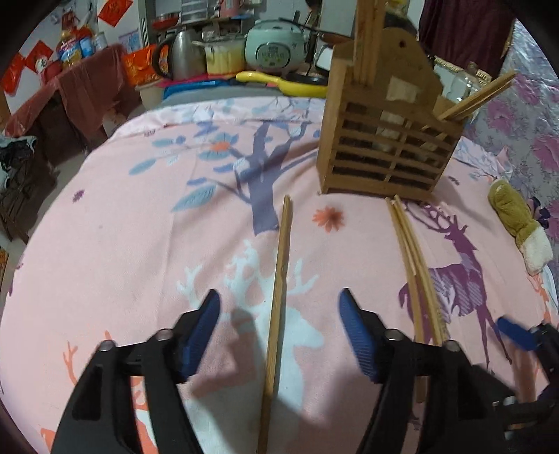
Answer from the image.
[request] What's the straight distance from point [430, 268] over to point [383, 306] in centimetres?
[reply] approx. 7.5 cm
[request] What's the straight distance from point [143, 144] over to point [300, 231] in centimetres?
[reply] approx. 29.8 cm
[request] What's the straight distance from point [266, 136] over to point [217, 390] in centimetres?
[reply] approx. 30.2 cm
